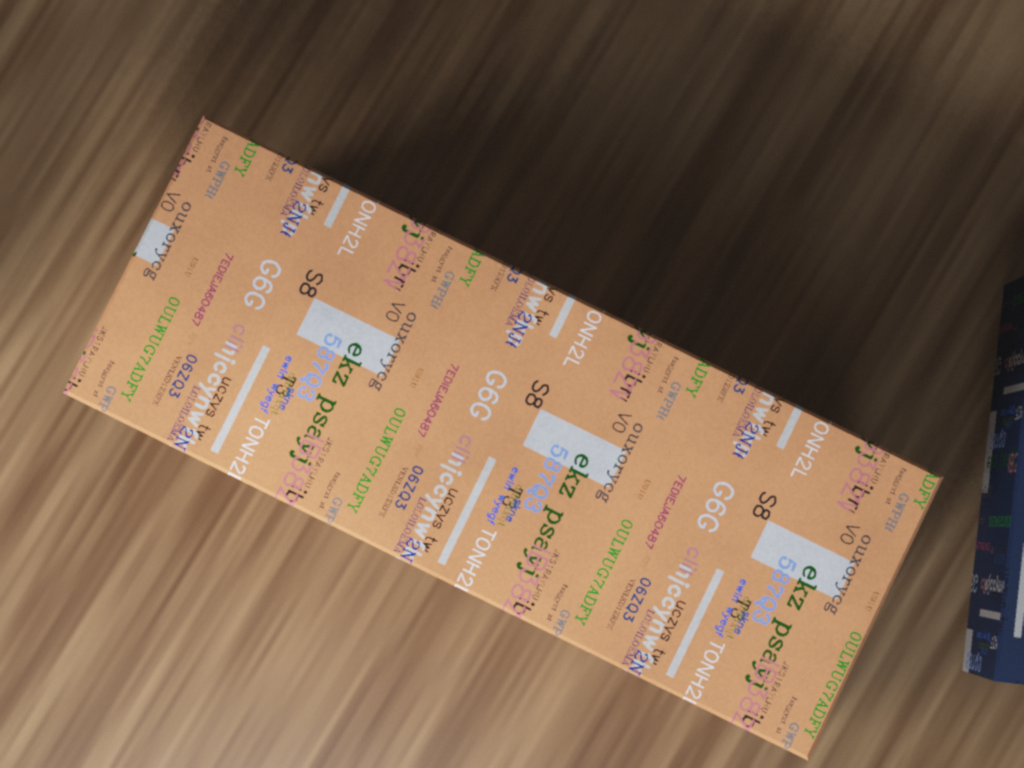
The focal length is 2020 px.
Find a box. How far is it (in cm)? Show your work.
Pixel: (505, 436)
Opposite edges: (133, 254), (875, 618)
Apparent span = √((875 - 133)² + (618 - 254)²) = 826 px
Real span ≈ 17.5 cm
Depth = focal length × real span / apparent span = 2020 × 17.5 / 826 = 42.8 cm
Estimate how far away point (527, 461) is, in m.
0.426
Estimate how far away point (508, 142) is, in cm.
52.9
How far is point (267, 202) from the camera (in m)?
0.430
